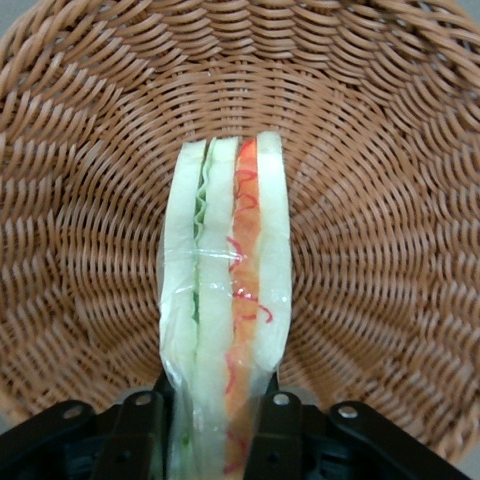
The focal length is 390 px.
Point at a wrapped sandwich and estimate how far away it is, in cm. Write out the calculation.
Position in the image: (225, 331)
Edge pixels: (160, 306), (290, 306)
Size in the image = 290 - 160 = 130 px
Real size ~ 4.5 cm
Distance from the camera = focal length * real size / size in the image = 390 * 4.5 / 130 = 13.5 cm
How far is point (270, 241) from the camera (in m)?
0.14
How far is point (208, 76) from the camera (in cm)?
20.2
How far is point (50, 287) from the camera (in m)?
0.23
